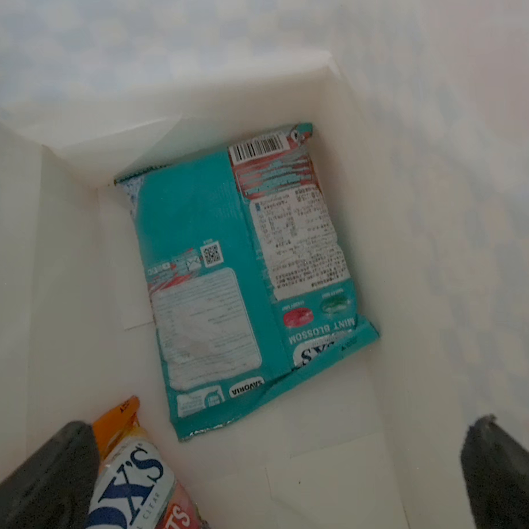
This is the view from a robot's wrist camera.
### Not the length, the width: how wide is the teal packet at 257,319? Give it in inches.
4.3 inches

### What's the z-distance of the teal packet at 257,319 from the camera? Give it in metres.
0.209 metres

